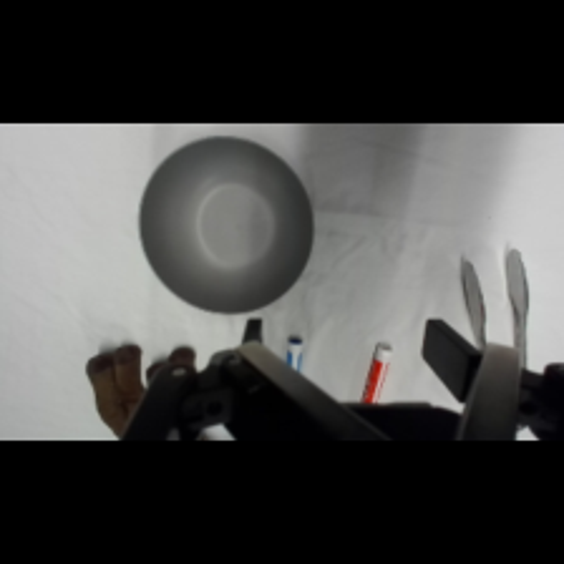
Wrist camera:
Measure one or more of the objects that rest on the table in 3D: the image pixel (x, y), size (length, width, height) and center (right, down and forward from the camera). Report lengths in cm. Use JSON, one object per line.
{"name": "gray bowl", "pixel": [225, 222], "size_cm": [17.8, 17.3, 5.2], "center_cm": [-5.6, -6.1, 33.6]}

